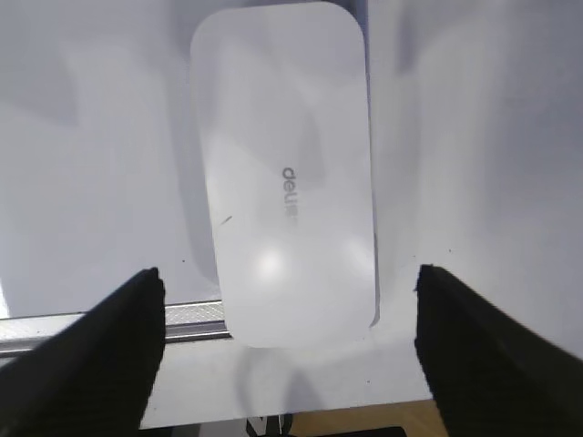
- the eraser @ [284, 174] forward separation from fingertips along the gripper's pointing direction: 2.3 inches
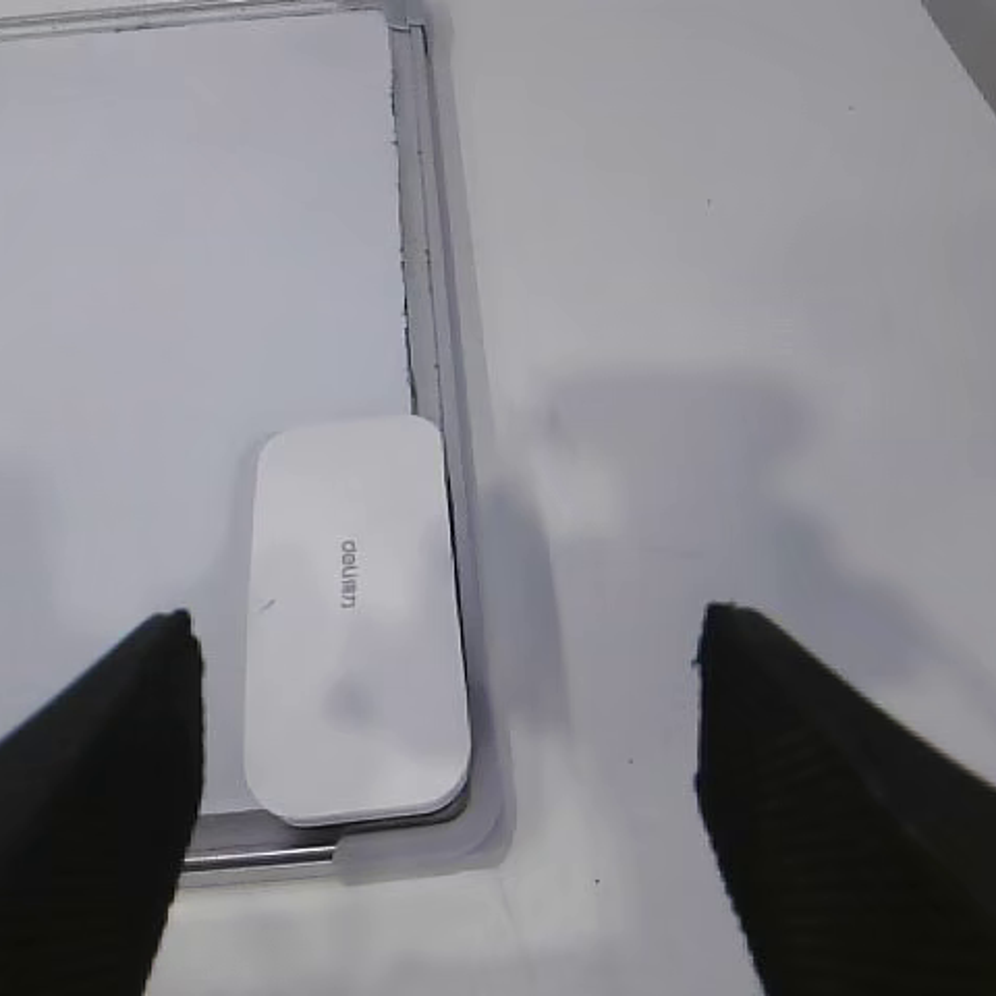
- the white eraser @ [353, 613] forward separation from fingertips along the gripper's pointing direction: 5.8 inches
